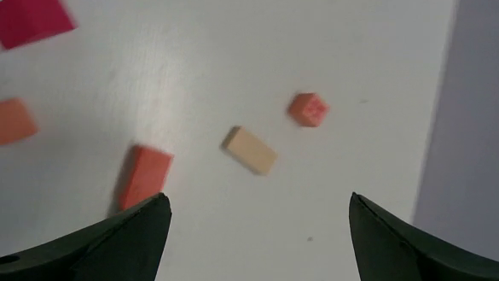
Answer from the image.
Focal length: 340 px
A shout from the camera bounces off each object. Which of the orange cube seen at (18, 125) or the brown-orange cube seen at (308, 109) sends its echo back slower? the brown-orange cube
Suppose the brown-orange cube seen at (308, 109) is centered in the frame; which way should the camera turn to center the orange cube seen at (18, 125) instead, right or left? left
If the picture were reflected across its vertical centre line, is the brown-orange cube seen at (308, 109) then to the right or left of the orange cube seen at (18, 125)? left
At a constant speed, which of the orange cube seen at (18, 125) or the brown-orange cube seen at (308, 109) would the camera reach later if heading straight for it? the brown-orange cube
